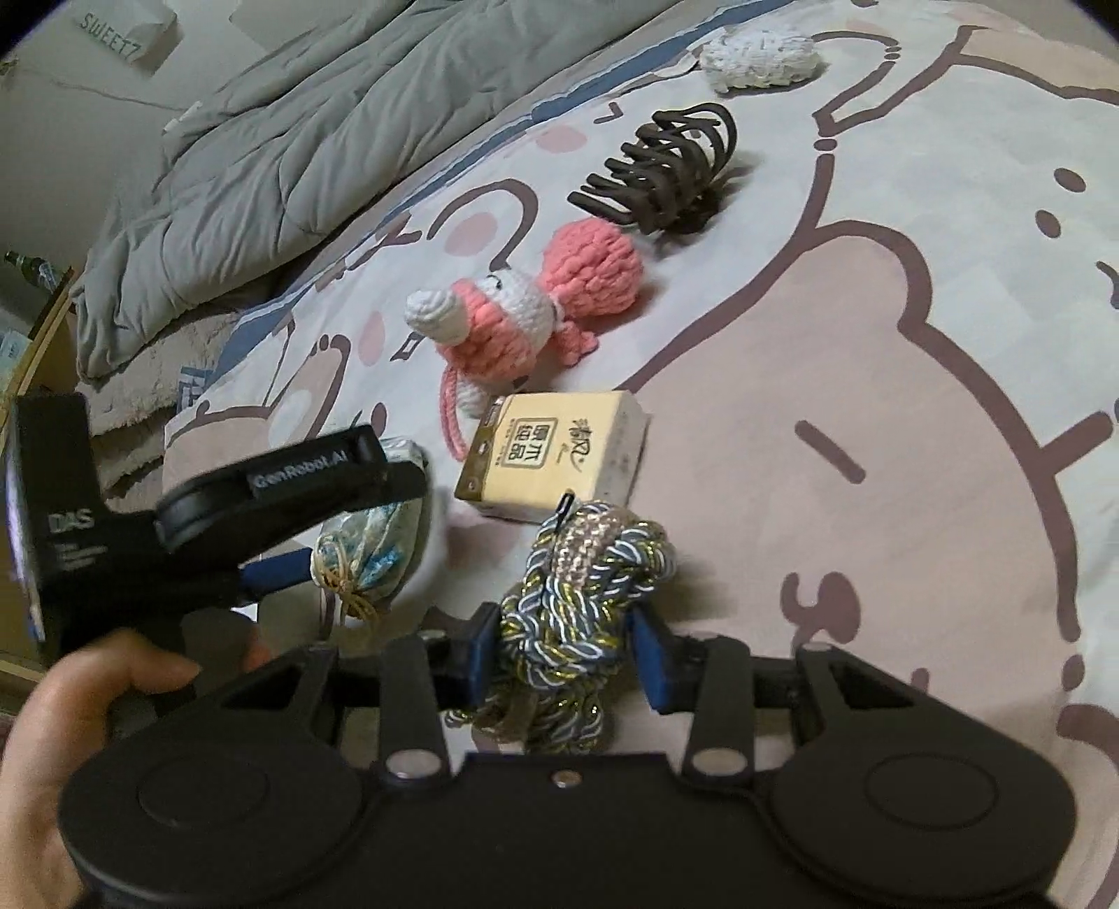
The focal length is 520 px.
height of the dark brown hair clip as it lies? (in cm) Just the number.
3.6

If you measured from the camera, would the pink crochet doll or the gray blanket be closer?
pink crochet doll

